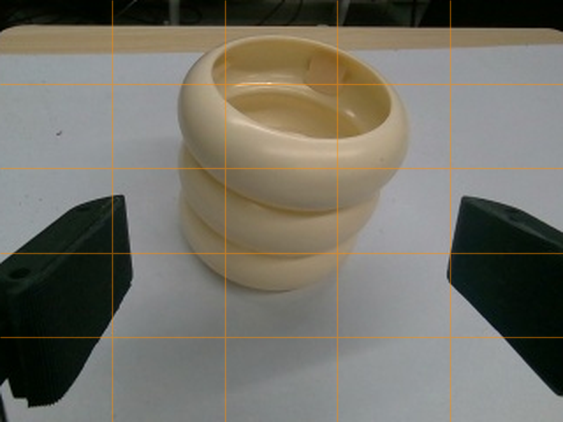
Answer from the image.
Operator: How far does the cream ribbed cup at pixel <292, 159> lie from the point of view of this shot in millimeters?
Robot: roughly 137 mm
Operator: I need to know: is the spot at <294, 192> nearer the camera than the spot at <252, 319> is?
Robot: yes
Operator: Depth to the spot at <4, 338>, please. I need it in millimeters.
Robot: roughly 60 mm
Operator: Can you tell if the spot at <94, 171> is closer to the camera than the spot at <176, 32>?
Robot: yes
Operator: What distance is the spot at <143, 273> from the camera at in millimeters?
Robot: roughly 206 mm
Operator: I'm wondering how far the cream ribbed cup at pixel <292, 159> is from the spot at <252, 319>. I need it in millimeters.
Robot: roughly 100 mm
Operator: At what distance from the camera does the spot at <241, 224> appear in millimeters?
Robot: roughly 159 mm
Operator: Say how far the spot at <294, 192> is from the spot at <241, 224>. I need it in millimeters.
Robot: roughly 31 mm
